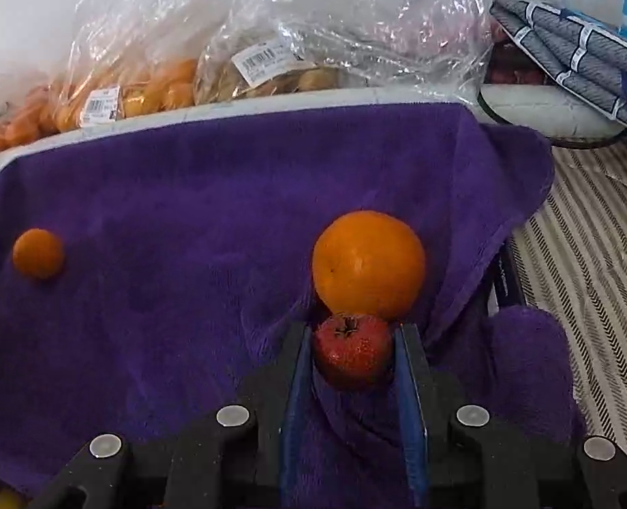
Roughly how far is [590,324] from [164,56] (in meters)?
0.359

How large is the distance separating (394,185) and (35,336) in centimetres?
20.4

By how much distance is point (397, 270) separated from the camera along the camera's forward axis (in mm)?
139

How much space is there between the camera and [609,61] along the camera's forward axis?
170 millimetres

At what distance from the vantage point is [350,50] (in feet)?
0.778

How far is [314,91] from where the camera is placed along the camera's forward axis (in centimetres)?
25.4

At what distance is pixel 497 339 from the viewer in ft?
0.414

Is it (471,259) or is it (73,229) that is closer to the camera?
(471,259)

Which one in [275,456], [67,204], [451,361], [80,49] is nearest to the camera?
[275,456]

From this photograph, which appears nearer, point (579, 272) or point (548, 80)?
point (579, 272)

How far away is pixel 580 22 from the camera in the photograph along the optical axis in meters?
0.177

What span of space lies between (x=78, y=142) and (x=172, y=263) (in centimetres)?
13.8

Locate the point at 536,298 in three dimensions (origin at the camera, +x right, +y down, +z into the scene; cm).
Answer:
(9.4, 2.0, 16.0)

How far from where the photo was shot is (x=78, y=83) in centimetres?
33.6

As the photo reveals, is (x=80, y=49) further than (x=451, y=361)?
Yes

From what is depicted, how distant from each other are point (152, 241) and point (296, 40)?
15.4 centimetres

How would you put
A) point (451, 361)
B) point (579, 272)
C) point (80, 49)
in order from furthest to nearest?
point (80, 49), point (579, 272), point (451, 361)

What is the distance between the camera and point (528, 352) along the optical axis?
0.112 metres

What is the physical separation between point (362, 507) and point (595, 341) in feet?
0.366

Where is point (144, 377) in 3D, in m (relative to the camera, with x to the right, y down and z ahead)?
(-0.071, 0.052, 0.160)

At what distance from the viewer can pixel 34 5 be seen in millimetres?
325

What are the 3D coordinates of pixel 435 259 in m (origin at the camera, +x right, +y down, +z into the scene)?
(0.049, 0.002, 0.164)

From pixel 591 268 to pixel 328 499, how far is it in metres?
0.149
